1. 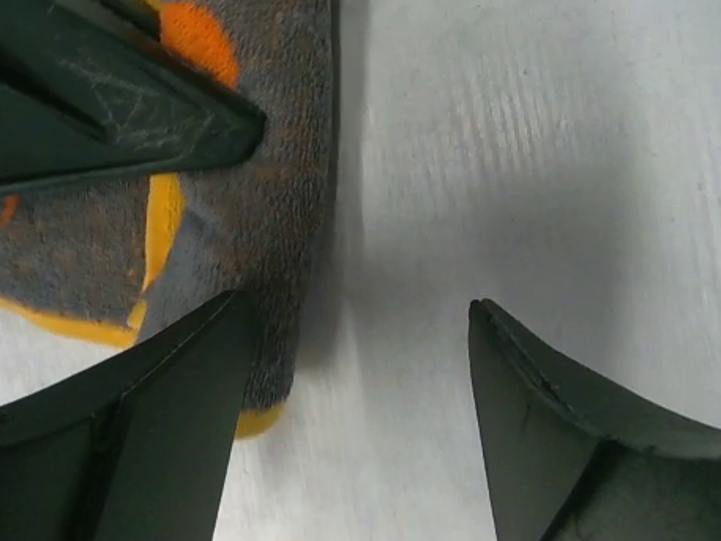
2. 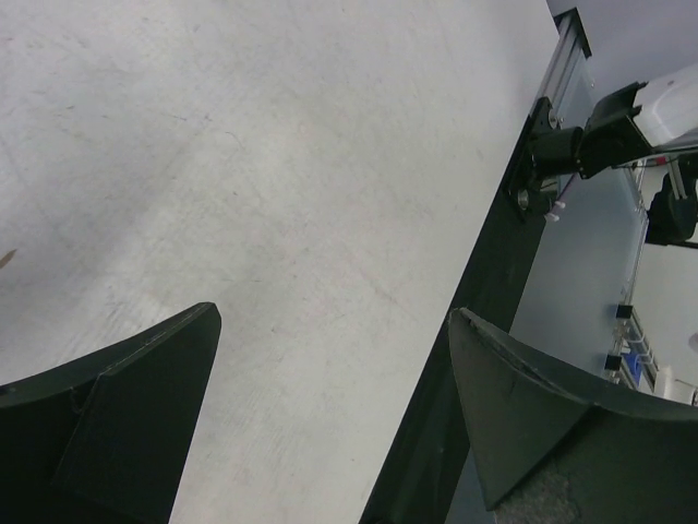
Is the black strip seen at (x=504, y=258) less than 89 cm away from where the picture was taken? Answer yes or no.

Yes

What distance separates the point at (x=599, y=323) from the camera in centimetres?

Approximately 81.3 cm

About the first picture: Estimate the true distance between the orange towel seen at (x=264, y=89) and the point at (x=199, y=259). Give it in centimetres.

Approximately 4.5 cm

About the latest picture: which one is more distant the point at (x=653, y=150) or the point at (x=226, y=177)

The point at (x=653, y=150)

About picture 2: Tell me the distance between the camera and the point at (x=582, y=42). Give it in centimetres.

Approximately 73.6 cm

